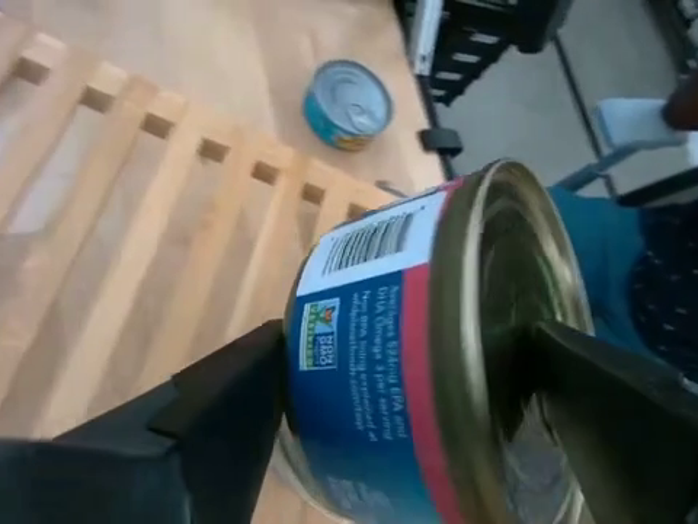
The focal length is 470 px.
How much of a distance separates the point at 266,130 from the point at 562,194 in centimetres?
71.7

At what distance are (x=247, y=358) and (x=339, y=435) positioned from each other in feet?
0.07

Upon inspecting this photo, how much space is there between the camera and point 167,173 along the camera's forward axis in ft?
0.72

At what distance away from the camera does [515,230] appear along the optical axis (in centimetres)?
10.2

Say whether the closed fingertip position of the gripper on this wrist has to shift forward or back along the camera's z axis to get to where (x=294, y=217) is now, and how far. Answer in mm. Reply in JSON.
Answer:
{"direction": "forward", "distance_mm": 133}

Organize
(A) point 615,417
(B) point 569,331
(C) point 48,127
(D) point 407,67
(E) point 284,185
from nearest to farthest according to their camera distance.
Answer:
1. (A) point 615,417
2. (B) point 569,331
3. (C) point 48,127
4. (E) point 284,185
5. (D) point 407,67

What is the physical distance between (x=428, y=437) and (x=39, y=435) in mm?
158

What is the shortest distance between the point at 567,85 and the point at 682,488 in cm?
246.8

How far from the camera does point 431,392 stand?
2.91 inches

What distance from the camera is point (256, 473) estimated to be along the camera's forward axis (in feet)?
0.28

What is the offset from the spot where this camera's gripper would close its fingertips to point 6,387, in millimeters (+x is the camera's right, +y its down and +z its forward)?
(-136, 25, 62)

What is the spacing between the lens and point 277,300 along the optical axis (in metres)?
0.22

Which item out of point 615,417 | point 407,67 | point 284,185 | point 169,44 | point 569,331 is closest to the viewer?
point 615,417

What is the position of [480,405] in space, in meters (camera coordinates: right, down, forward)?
(0.021, 0.022, 0.072)

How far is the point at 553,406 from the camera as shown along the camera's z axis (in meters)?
0.10

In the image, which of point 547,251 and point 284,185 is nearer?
point 547,251

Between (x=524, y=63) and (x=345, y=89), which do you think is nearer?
(x=345, y=89)

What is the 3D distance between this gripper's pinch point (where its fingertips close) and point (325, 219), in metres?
0.15

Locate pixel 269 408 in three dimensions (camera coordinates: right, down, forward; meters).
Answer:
(-0.015, 0.028, 0.090)

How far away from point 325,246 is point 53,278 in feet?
0.45

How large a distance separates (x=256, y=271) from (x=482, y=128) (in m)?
1.73

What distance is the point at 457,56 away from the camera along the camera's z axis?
71.4 centimetres

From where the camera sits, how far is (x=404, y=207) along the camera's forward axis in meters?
0.10

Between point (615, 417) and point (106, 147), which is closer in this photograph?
point (615, 417)

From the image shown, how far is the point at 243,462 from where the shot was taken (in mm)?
79

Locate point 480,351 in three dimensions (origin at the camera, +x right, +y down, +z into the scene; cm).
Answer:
(2.1, 1.4, 7.3)

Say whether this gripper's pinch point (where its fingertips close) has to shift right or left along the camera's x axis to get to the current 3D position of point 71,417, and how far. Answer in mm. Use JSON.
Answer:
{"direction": "left", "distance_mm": 116}
